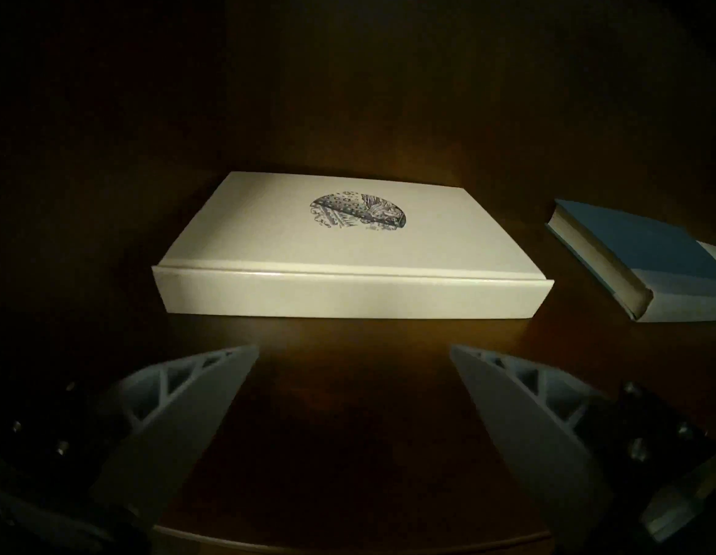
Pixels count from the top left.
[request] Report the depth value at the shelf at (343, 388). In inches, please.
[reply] Looks like 5.7 in.
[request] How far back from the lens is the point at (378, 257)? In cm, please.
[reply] 18.0 cm or so.
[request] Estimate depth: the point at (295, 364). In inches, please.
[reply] Approximately 6.0 in.
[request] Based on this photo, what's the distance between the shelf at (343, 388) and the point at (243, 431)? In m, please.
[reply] Straight line: 0.049 m.
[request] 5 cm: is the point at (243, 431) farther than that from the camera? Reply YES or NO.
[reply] YES
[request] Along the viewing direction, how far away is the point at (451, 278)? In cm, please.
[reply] That's 17.4 cm.
